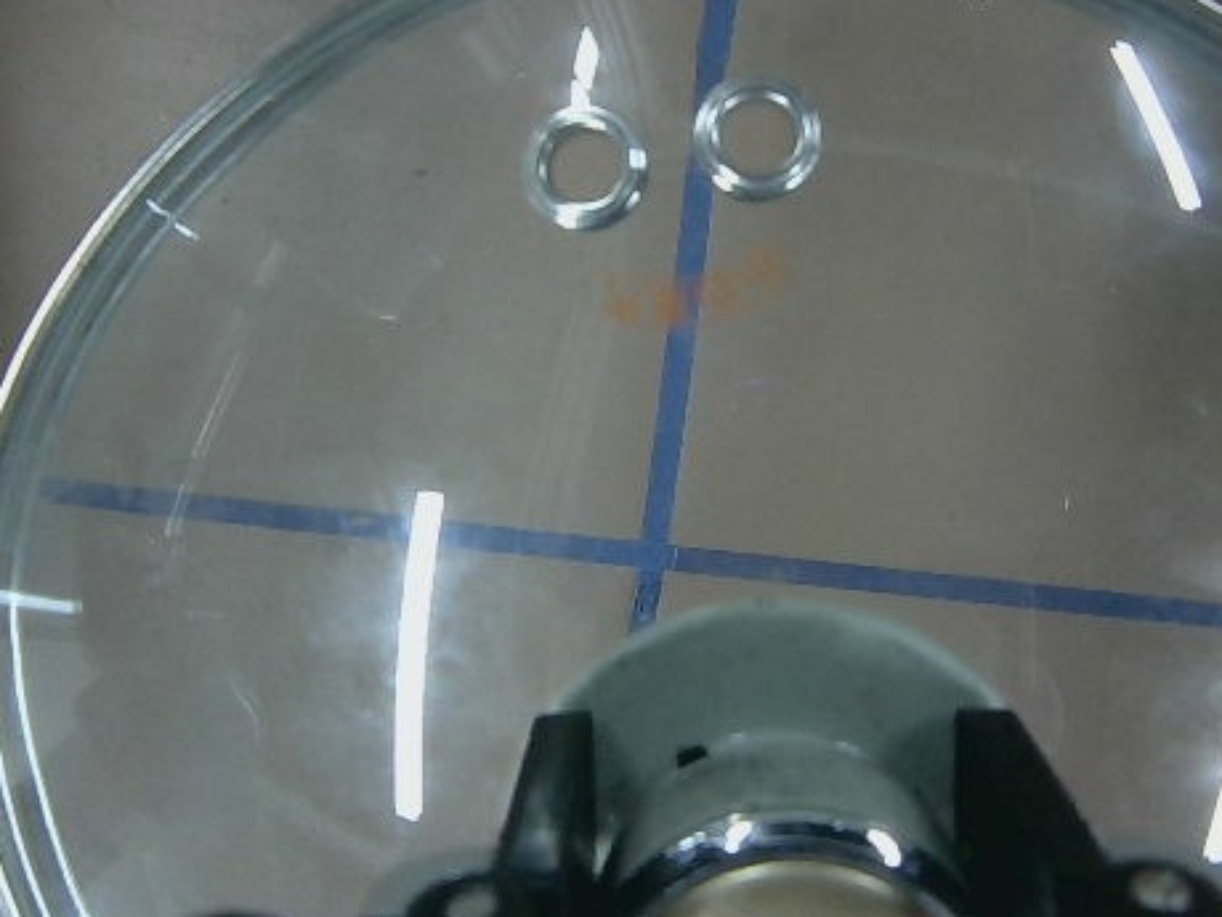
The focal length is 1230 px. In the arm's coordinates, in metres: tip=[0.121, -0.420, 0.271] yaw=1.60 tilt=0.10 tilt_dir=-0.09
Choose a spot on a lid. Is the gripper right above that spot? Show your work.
Lid: pixel (875, 256)
Going straight down, the gripper lands at: (776, 788)
Gap right in the image ≈ 0.049 m
Gap up in the image ≈ 0.035 m
Image right, in the arm's axes = (cos(yaw), sin(yaw)) = (cos(1.60), sin(1.60)) = (-0.029, 1.000)
Image up, in the arm's axes = (-sin(yaw), cos(yaw)) = (-1.000, -0.029)
Move = gap right × image right + gap up × image up = 0.049 × (-0.029, 1.000) + 0.035 × (-1.000, -0.029) = (-0.036, 0.048) m
Goal = tip + move = (0.121, -0.420) + (-0.036, 0.048) = (0.085, -0.372) m
Distance to move = √((-0.036)² + 0.048²) = 0.060 m
Lined up (within 0.02 m)? 0.060 ≥ 0.02, so no
